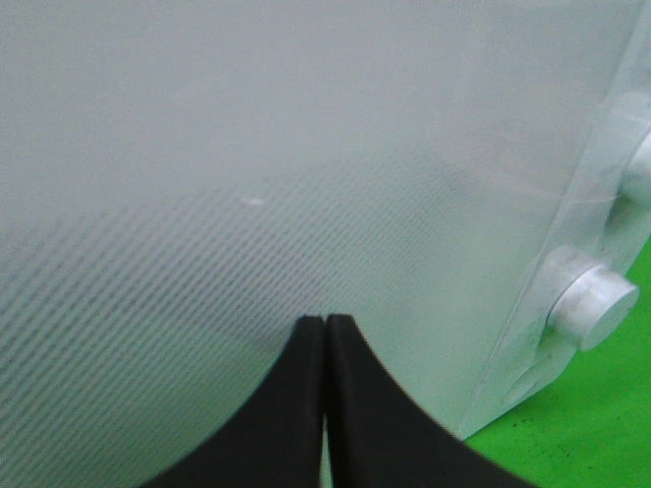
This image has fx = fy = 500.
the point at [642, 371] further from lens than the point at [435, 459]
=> Yes.
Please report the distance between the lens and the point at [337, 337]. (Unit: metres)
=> Roughly 0.10 metres.
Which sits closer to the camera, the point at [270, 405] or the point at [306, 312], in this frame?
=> The point at [270, 405].
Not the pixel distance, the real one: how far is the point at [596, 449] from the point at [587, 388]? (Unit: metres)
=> Roughly 0.04 metres.
